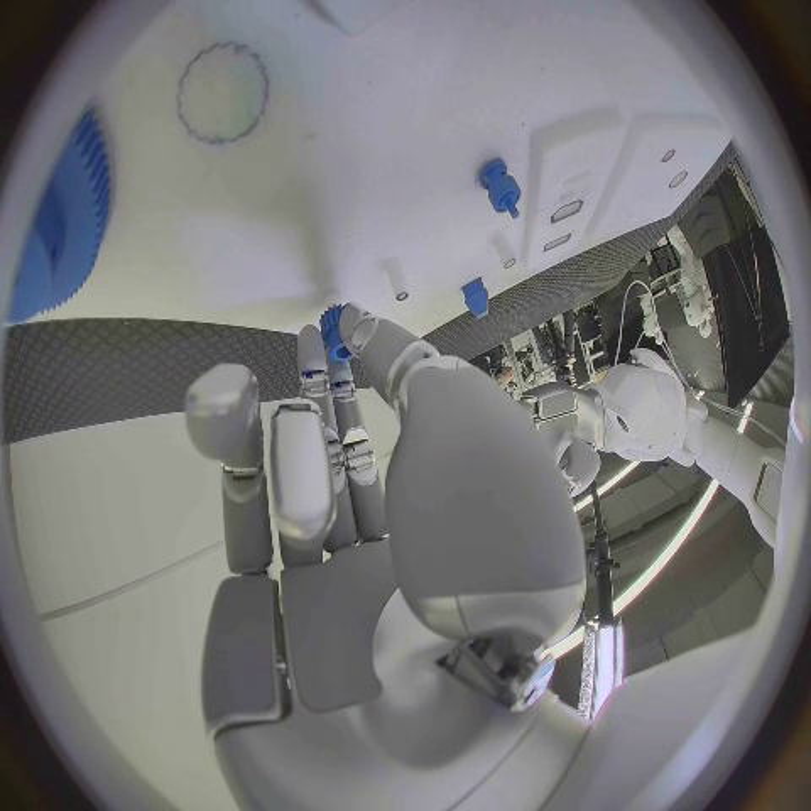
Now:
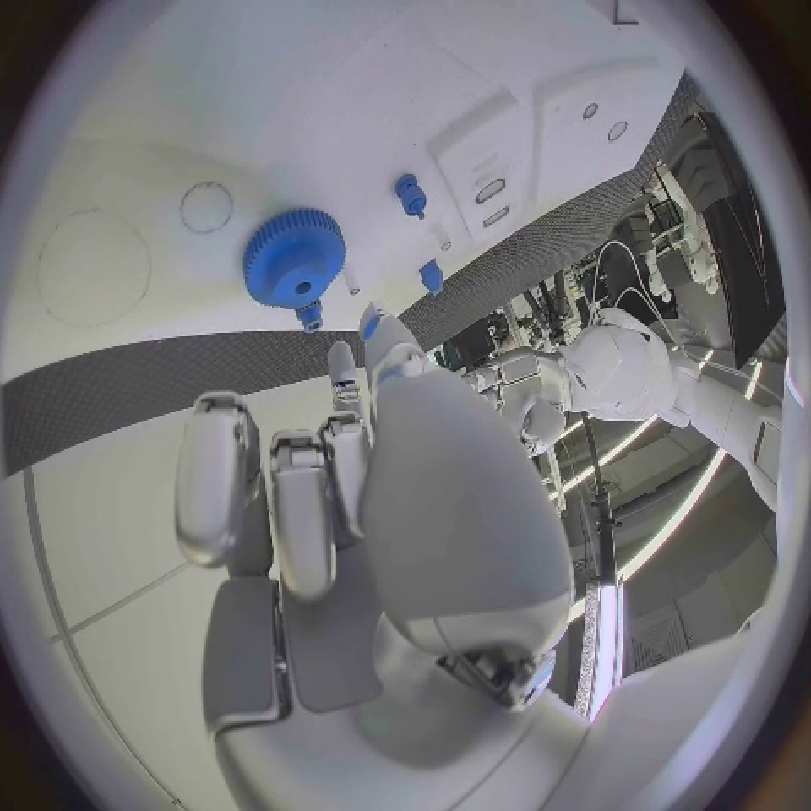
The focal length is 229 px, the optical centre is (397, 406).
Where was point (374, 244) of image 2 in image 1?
[432, 241]
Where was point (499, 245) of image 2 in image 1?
[539, 275]
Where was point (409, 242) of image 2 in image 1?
[468, 250]
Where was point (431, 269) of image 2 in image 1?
[476, 288]
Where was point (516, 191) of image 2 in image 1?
[584, 219]
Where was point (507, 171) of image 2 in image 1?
[588, 194]
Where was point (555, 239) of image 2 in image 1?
[584, 275]
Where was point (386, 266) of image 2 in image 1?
[433, 274]
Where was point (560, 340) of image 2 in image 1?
[565, 377]
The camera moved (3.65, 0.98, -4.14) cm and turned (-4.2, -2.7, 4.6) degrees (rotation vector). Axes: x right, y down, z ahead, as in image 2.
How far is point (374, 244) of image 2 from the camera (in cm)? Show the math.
In image 1: (432, 241)
Lens distortion: too large to triangulate
Estimated depth ≈ 15.3 cm
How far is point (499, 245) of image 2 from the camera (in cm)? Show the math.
In image 1: (539, 275)
Lens distortion: too large to triangulate
Estimated depth ≈ 24.2 cm
